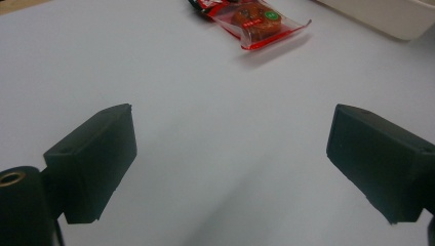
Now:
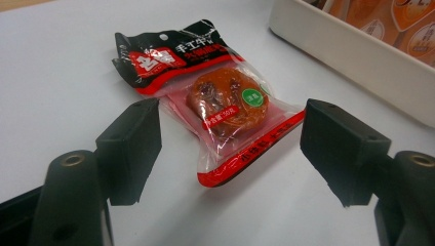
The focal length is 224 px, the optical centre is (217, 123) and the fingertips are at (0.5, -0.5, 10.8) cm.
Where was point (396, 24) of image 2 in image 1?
out of view
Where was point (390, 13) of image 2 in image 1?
out of view
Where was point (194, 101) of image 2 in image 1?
[236, 18]
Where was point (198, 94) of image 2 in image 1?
[239, 14]
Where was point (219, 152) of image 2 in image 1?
[252, 39]
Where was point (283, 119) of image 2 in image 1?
[292, 28]
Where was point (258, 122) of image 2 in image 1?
[275, 27]
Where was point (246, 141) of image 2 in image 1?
[268, 36]
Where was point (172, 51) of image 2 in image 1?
out of view
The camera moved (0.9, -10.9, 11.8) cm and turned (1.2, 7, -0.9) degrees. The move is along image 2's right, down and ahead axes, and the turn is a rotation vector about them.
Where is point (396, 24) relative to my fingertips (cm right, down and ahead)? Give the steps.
In image 1: out of view, so can't triangulate
Depth ≈ 21.8 cm
Right of the camera ≈ 17.7 cm
Down from the camera ≈ -9.8 cm
From the fingertips = (right, down, depth) − fingertips = (17.7, -9.8, 21.8) − (0.5, -0.5, 10.8) = (17.2, -9.3, 11.0) cm
Between the fingers? no
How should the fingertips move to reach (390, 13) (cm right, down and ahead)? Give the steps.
In image 1: out of view, so can't triangulate
Depth ≈ 21.2 cm
Right of the camera ≈ 16.6 cm
Down from the camera ≈ -10.5 cm
From the fingertips = (right, down, depth) − fingertips = (16.6, -10.5, 21.2) − (0.5, -0.5, 10.8) = (16.1, -10.0, 10.4) cm
Between the fingers? no
